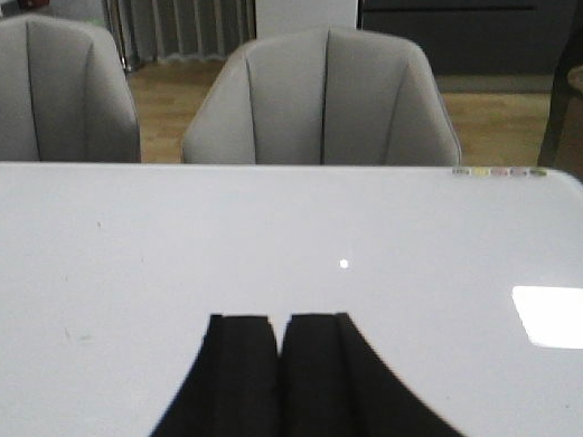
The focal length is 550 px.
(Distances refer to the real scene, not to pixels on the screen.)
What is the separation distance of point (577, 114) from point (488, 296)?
119.8cm

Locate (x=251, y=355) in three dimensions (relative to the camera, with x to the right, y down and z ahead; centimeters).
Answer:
(-0.7, 2.5, 10.1)

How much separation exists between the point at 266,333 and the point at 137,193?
727 mm

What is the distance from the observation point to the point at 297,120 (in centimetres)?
100.1

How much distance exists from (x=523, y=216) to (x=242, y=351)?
2.347 feet

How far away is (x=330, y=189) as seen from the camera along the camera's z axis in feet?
2.648

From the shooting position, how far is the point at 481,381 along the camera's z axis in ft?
1.669

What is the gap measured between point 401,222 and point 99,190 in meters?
0.439

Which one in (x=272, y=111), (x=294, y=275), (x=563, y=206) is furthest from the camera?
(x=272, y=111)

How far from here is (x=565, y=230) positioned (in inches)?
28.18

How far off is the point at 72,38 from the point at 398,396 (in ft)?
3.812

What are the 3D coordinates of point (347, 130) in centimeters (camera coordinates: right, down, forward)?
(10.0, -15.8, 98.8)

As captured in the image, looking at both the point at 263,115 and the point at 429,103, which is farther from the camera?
the point at 263,115

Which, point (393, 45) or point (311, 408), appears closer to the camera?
point (311, 408)

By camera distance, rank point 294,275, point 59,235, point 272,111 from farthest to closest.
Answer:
point 272,111 > point 59,235 > point 294,275

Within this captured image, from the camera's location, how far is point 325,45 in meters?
0.985

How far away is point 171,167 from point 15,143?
481 millimetres

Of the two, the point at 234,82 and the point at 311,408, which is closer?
the point at 311,408

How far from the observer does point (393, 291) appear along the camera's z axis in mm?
614

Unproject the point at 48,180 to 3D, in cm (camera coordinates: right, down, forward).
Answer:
(-37.2, -5.8, 83.3)

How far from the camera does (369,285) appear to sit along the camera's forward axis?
2.039 ft

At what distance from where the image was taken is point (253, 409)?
8.7cm

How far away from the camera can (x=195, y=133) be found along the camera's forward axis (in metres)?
0.944
